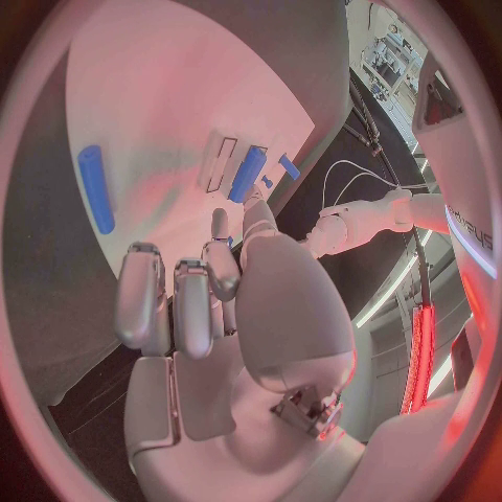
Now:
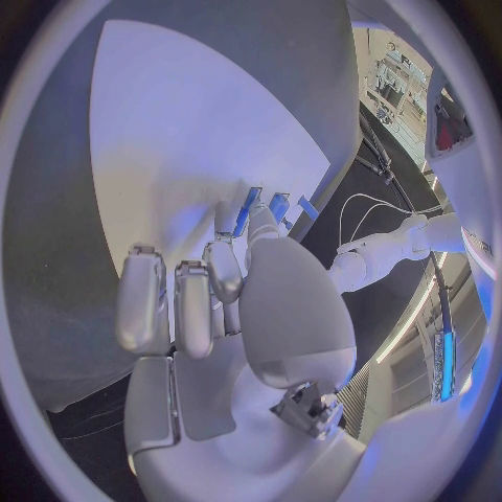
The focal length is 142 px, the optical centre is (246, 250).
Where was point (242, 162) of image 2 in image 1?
[216, 114]
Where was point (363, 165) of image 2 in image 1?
[351, 134]
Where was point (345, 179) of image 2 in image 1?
[331, 145]
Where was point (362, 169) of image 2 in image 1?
[349, 138]
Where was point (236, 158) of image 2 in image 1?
[210, 109]
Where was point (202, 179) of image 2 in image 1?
[174, 131]
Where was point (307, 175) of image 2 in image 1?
[289, 133]
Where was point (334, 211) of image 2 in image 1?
[318, 176]
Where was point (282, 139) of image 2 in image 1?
[261, 93]
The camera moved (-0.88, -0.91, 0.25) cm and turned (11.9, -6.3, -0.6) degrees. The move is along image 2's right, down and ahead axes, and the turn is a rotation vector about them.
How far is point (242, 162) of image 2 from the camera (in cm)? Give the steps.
Match in image 1: (216, 114)
Lens distortion: too large to triangulate
Depth by eye ≈ 11.2 cm
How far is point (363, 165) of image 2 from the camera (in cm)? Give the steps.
Match in image 1: (351, 134)
Lens distortion: too large to triangulate
Depth by eye ≈ 51.2 cm
